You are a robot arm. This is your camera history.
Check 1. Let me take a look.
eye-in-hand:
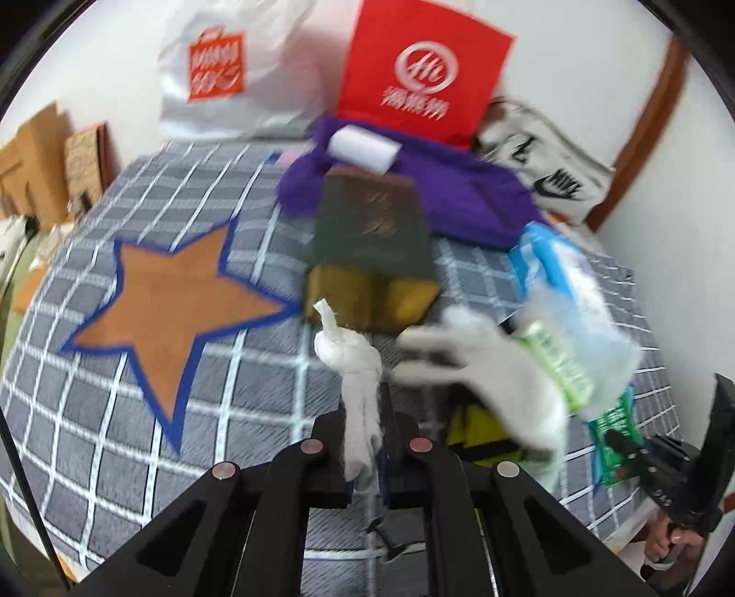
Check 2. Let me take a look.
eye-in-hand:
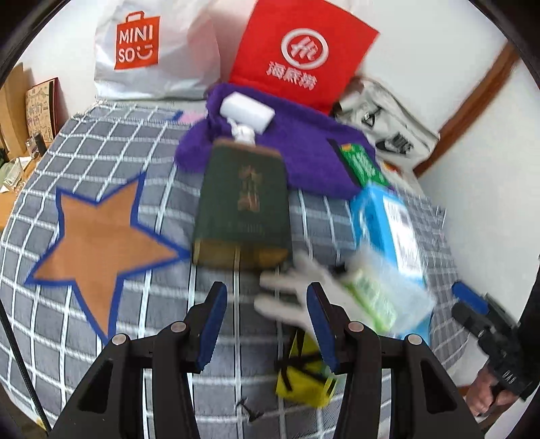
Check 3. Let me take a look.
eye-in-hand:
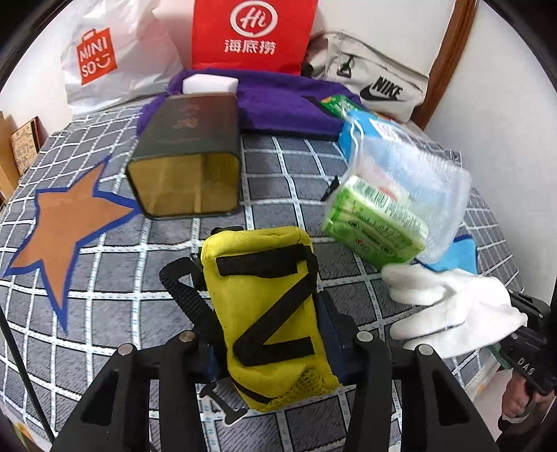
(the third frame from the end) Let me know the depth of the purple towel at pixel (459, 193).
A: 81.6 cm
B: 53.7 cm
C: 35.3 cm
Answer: C
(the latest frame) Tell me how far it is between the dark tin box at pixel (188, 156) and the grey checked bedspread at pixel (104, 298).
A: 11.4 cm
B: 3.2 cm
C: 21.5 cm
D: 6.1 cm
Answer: A
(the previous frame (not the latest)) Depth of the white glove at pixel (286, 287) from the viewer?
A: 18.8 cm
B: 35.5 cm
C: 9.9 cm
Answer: A
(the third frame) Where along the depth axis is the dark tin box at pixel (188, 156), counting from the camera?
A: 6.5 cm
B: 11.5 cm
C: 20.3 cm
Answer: B
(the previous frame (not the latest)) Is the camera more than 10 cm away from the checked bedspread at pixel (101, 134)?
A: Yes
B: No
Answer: A
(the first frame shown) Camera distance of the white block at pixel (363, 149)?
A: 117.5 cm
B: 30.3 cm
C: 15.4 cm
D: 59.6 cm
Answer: B
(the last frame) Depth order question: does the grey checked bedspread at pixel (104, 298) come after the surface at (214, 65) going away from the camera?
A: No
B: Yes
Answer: A
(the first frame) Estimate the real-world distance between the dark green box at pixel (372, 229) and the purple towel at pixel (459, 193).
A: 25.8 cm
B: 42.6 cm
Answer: A
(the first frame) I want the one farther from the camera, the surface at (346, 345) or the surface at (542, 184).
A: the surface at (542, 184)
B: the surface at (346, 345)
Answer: A
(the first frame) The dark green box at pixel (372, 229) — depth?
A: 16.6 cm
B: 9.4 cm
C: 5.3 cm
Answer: A
